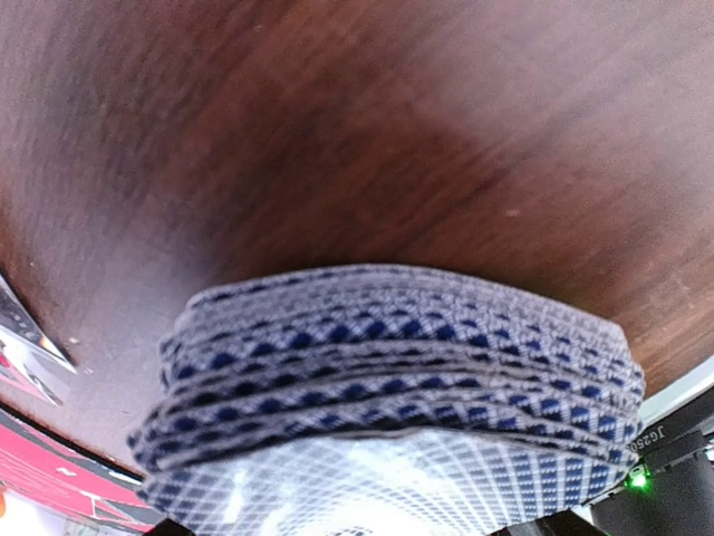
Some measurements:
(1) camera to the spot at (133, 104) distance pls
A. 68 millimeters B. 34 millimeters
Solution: B
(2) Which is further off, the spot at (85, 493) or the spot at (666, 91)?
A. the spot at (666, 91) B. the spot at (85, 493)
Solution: B
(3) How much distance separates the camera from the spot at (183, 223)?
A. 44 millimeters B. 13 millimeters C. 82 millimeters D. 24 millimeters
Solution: A
